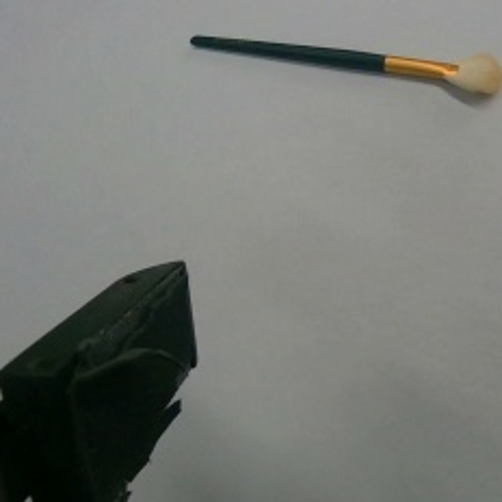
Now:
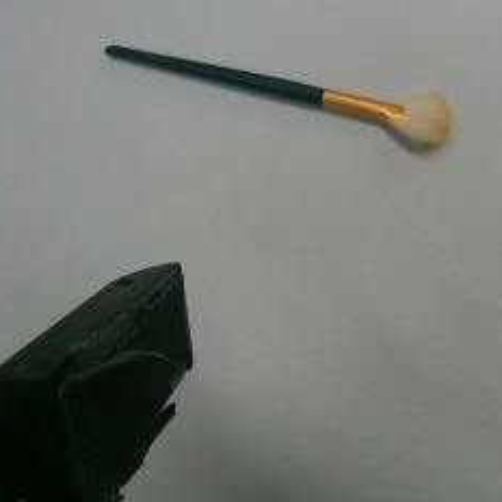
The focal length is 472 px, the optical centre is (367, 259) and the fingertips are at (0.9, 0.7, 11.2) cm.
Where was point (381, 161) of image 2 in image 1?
[435, 117]
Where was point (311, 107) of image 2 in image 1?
[374, 73]
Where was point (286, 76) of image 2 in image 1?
[351, 48]
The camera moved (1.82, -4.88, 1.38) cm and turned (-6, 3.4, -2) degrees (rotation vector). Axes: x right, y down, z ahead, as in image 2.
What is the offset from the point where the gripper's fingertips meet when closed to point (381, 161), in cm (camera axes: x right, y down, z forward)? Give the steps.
Match in image 1: (435, 117)
Lens distortion: small
With the camera's turn undone = (435, 117) rotated by (6, -3.4, 2) degrees = (415, 64)
Parallax in y = 64 - 161 = -97 px
Pixels from centre = 64 - 259 = -195 px
Depth = (focal length × move down - pixels from centre × move ahead) / parallax = (472 × (-4.88) - (-195) × 1.38) / (-97) = (-2303.36 - (-269.1)) / (-97) = -2034.26 / (-97) = 21.0 cm
Right of the camera = (x - centre x) × depth / focal length = (381 - 367) × 21.0 / 472 = 0.6 cm
Down from the camera = (y - centre y) × depth / focal length = (161 - 259) × 21.0 / 472 = -4.4 cm
Offset = (right, down, depth) - fingertips = (0.6, -4.4, 21.0) - (0.9, 0.7, 11.2) = (-0.3, -5.1, 9.8) cm
Between the fingers? no
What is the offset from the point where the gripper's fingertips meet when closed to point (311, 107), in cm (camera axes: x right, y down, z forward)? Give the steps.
Match in image 1: (374, 73)
Lens distortion: small
With the camera's turn undone = (374, 73) rotated by (6, -3.4, 2) degrees = (353, 13)
Parallax in y = 13 - 107 = -94 px
Pixels from centre = 13 - 259 = -246 px
Depth = (focal length × move down - pixels from centre × move ahead) / parallax = (472 × (-4.88) - (-246) × 1.38) / (-94) = (-2303.36 - (-339.48)) / (-94) = -1963.88 / (-94) = 20.9 cm
Right of the camera = (x - centre x) × depth / focal length = (311 - 367) × 20.9 / 472 = -2.5 cm
Down from the camera = (y - centre y) × depth / focal length = (107 - 259) × 20.9 / 472 = -6.7 cm
Offset = (right, down, depth) - fingertips = (-2.5, -6.7, 20.9) - (0.9, 0.7, 11.2) = (-3.4, -7.4, 9.7) cm
Between the fingers? no
